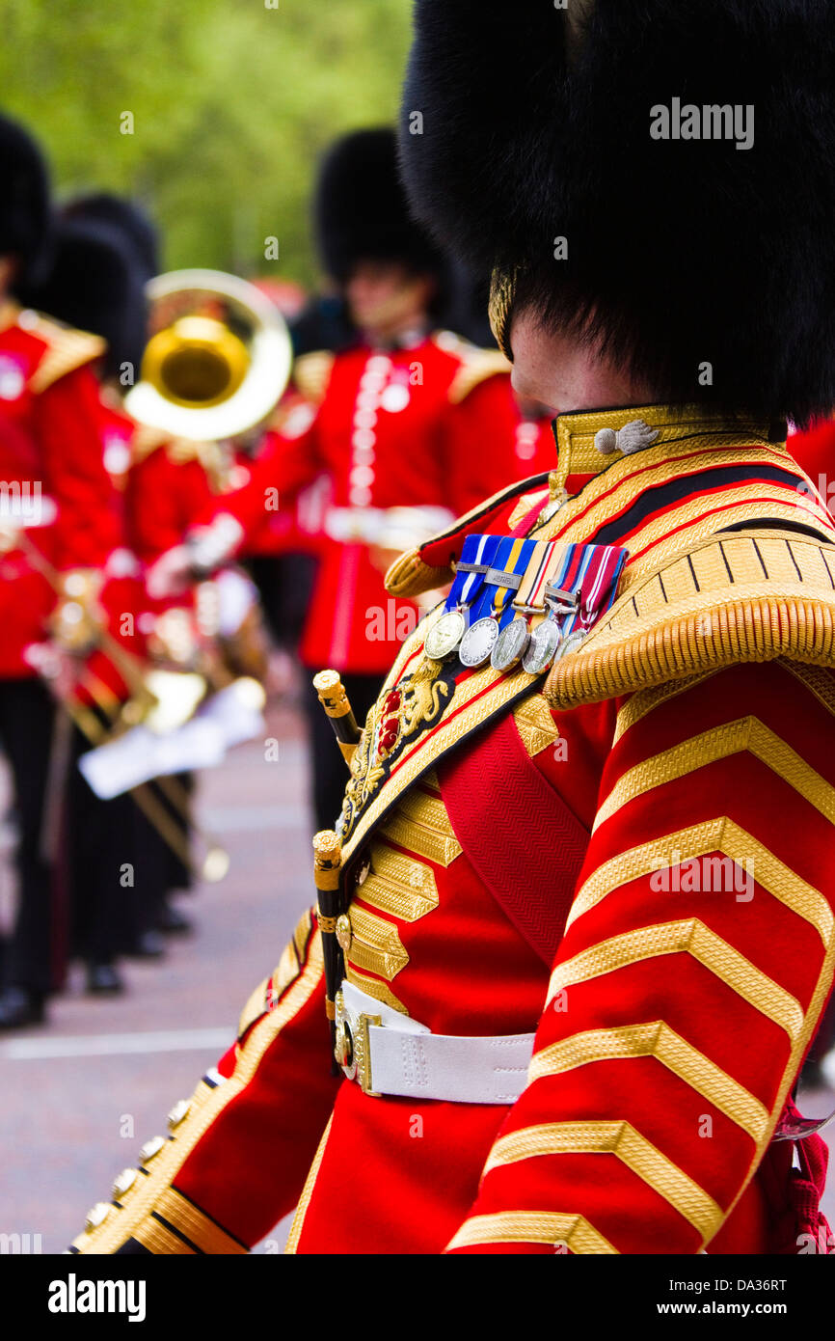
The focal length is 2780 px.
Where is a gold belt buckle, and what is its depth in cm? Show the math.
Position in the image: (354, 1044)
Opposite edges: (340, 993), (364, 1093)
Size in the image = √((364 - 340)² + (1093 - 993)²) = 103 px
True size ≈ 6.9 cm
Depth = focal length · true size / size in the image = 2780 · 6.9 / 103 = 186.2 cm
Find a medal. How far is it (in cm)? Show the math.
Position in the image: (495, 601)
Opposite edges: (470, 668), (519, 536)
Size in the image = √((519 - 470)² + (668 - 536)²) = 141 px
True size ≈ 9.2 cm
Depth = focal length · true size / size in the image = 2780 · 9.2 / 141 = 181.4 cm
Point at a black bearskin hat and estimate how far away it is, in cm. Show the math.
Position in the image: (95, 289)
Opposite edges: (57, 220), (137, 370)
Size in the image = √((137 - 57)² + (370 - 220)²) = 170 px
True size ≈ 27.1 cm
Depth = focal length · true size / size in the image = 2780 · 27.1 / 170 = 443.2 cm
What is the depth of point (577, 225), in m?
1.841
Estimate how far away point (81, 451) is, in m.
3.704
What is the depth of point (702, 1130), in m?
1.682
